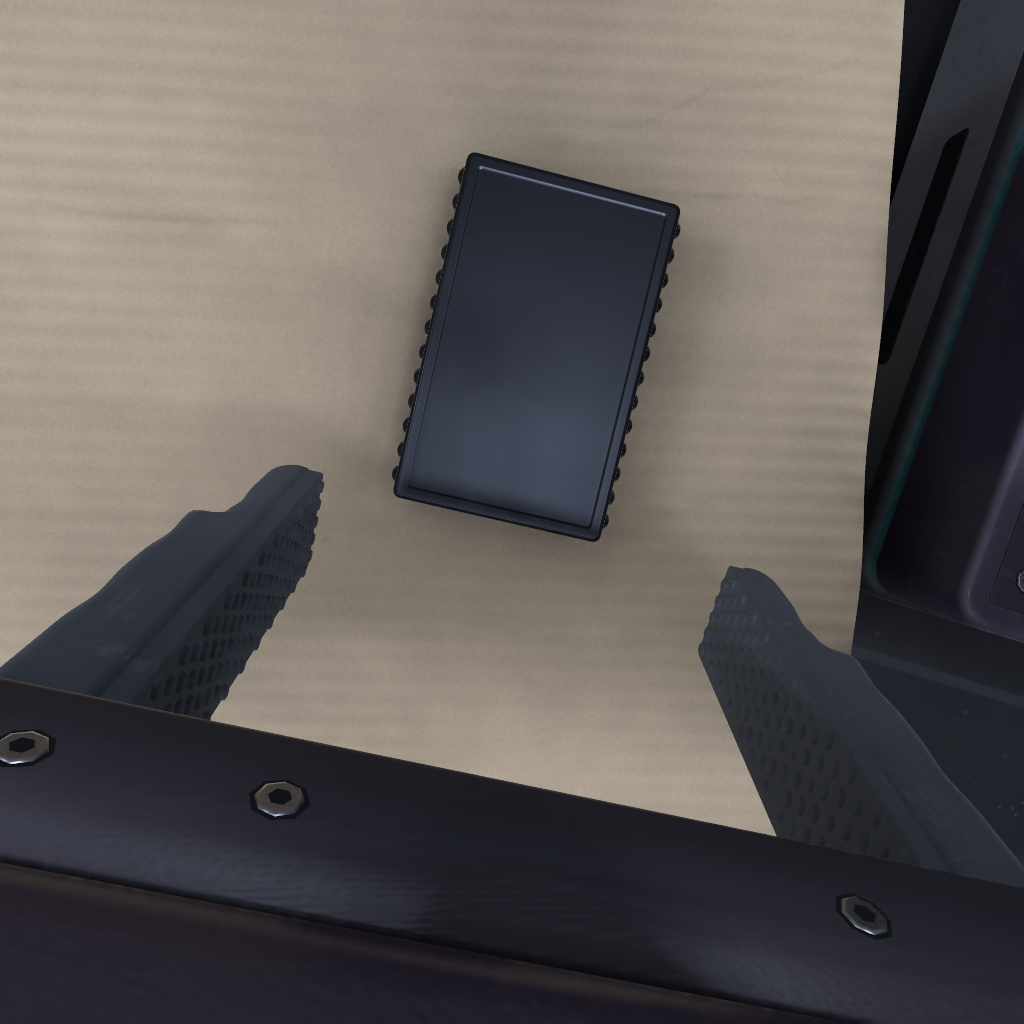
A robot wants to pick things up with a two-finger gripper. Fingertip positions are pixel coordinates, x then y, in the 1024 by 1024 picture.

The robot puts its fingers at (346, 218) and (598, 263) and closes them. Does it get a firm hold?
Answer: No

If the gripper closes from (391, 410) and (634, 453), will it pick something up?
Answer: Yes

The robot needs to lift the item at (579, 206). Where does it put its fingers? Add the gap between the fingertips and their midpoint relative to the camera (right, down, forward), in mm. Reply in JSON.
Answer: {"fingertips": [[398, 327], [658, 390]], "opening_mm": 90, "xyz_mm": [6, -51, 269]}

